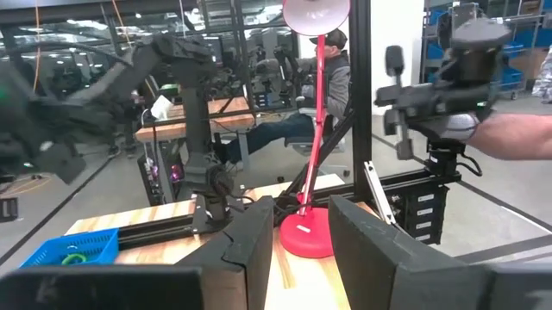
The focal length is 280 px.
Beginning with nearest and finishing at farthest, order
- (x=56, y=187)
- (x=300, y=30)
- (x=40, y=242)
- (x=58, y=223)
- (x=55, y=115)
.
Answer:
1. (x=55, y=115)
2. (x=300, y=30)
3. (x=40, y=242)
4. (x=58, y=223)
5. (x=56, y=187)

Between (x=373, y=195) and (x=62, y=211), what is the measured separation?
3.126 meters

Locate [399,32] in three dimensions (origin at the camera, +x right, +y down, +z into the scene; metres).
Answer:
(1.551, -1.600, 3.525)

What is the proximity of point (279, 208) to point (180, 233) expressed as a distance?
0.791 feet

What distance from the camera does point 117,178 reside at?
338.6 centimetres

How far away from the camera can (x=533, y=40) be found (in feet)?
13.133

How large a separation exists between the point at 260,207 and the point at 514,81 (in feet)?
18.402

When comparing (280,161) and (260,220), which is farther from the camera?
(280,161)

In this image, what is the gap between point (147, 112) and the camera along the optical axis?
6.324ft

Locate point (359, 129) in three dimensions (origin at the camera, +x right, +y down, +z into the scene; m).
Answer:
(0.190, -0.066, 0.652)

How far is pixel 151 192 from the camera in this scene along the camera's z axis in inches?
97.62

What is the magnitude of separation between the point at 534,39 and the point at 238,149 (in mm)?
4740

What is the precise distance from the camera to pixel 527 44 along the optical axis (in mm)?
4055

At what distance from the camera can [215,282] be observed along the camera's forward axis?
3.8cm

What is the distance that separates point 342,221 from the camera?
89 mm

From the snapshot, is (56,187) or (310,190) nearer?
(310,190)

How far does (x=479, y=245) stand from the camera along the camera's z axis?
5.305 feet
